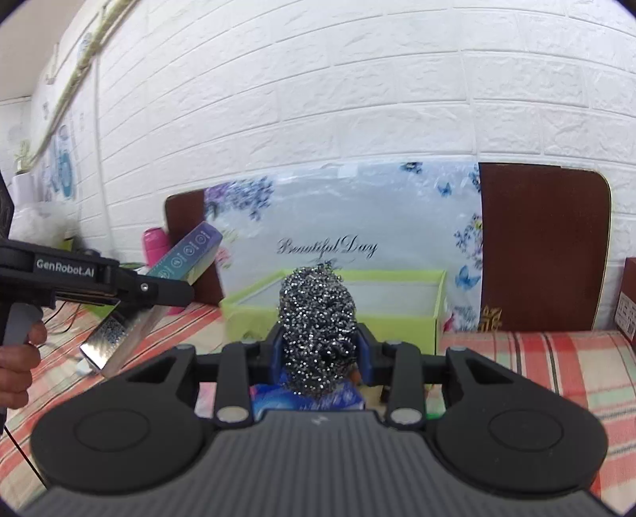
pixel 497,309 camera range: 0.375 m.
the steel-wool scourer located at 316,318 camera range: 0.126 m.
pixel 399,290 camera range: 0.429 m.
pixel 422,227 camera range: 0.391 m.
